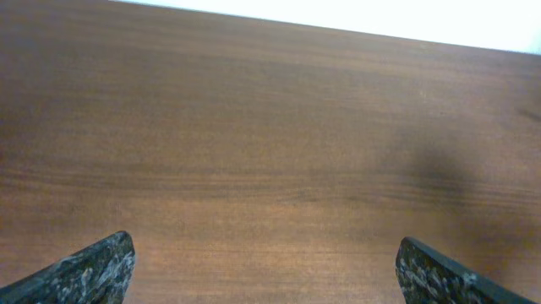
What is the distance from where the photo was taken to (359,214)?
336 mm

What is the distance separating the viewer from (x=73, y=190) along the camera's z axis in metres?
0.30

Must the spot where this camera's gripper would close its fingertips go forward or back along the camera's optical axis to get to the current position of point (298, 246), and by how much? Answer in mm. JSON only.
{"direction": "forward", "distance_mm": 204}

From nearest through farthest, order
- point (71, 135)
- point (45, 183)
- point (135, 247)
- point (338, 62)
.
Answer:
1. point (135, 247)
2. point (45, 183)
3. point (71, 135)
4. point (338, 62)

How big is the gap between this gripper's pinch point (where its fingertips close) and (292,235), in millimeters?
220

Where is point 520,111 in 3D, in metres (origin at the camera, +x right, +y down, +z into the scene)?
(0.484, -0.079, 0.528)

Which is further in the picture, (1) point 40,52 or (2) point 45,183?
(1) point 40,52

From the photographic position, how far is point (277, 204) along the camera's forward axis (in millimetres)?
325

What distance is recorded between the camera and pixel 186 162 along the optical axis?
34.1 cm

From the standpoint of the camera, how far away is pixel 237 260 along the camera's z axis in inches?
11.04

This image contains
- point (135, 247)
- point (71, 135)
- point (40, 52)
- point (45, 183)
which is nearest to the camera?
point (135, 247)

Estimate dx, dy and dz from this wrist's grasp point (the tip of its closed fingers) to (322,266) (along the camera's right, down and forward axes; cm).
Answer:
(5.5, 8.7, 19.5)

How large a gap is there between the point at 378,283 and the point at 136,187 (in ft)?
0.94

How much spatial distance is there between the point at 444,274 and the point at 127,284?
97 mm

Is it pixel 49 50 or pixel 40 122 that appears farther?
pixel 49 50

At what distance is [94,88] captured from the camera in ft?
1.28

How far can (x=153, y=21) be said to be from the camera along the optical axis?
1.688ft

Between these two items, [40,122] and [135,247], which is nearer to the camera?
[135,247]

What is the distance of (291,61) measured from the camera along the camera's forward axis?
19.98 inches

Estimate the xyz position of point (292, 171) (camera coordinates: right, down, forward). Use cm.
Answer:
(2.7, 2.4, 35.9)

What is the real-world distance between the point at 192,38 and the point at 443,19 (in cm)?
54.5

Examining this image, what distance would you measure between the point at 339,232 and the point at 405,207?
0.10 m

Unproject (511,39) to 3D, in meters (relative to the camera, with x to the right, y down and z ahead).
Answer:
(0.578, -0.272, 0.652)

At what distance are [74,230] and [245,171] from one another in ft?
0.62

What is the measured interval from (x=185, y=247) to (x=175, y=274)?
0.03 m

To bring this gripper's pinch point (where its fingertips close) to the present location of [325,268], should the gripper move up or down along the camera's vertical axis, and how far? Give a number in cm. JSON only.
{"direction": "down", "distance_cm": 8.9}

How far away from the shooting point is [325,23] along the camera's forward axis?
0.60 meters
